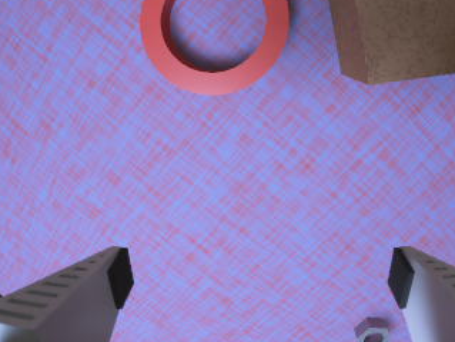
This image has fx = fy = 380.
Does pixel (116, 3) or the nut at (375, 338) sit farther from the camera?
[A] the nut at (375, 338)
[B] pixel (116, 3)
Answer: [A] the nut at (375, 338)
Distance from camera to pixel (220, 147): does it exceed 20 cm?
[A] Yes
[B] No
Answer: [A] Yes
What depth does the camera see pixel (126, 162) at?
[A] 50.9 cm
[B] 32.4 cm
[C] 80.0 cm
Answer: [B] 32.4 cm
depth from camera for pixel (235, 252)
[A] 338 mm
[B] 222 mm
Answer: [A] 338 mm
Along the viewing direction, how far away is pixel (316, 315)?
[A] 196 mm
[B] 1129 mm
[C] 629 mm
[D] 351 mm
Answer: [D] 351 mm
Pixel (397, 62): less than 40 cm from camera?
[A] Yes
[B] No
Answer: [A] Yes
